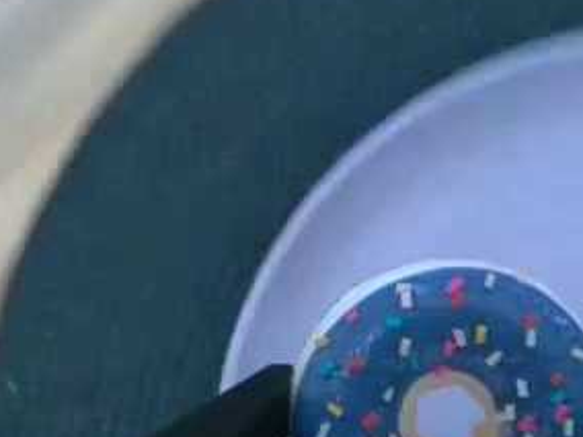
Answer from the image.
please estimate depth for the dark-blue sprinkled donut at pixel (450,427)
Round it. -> 0.09 m
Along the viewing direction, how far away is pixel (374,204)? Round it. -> 0.18 m
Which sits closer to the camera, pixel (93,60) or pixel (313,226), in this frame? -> pixel (313,226)
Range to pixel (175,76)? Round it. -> 0.21 m
